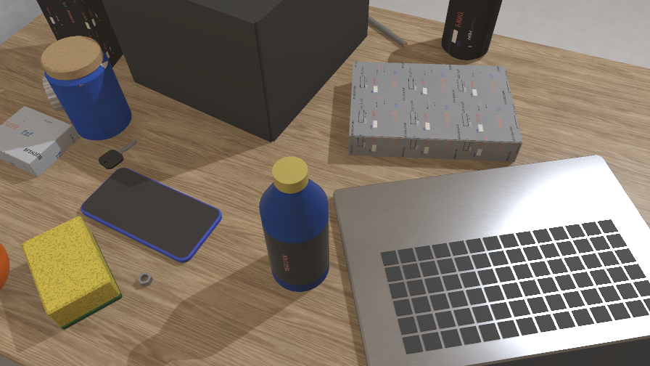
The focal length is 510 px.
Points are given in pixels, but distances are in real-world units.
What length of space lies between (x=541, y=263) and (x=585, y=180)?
137 millimetres

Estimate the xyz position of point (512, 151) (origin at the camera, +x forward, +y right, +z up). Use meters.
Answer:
(0.624, 0.230, 0.039)

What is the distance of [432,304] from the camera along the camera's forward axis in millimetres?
509

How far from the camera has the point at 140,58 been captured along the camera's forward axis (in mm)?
690

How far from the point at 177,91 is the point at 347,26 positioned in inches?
10.05

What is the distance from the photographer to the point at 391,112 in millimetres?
646

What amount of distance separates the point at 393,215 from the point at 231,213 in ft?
0.618

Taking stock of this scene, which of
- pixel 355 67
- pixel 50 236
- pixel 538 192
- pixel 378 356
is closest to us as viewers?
pixel 378 356

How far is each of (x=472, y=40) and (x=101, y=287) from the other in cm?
57.7

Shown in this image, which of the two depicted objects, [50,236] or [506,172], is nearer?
[50,236]

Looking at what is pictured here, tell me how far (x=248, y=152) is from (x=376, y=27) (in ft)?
1.040

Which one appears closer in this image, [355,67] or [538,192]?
[538,192]

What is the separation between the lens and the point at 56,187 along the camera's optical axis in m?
0.625

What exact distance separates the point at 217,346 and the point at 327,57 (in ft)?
1.344

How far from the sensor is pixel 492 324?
0.494 meters

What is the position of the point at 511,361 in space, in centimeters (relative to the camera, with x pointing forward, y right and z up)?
(46.3, 17.0, -16.2)

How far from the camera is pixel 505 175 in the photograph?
0.610 metres

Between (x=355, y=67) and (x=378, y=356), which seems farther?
(x=355, y=67)

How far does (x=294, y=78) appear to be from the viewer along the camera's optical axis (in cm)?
64.5

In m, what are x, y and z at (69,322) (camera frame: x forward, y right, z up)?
(0.510, -0.257, -0.140)

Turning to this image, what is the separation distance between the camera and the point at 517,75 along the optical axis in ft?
2.431

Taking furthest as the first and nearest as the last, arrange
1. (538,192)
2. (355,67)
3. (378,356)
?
(355,67) > (538,192) > (378,356)

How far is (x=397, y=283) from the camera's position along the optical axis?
20.59 inches
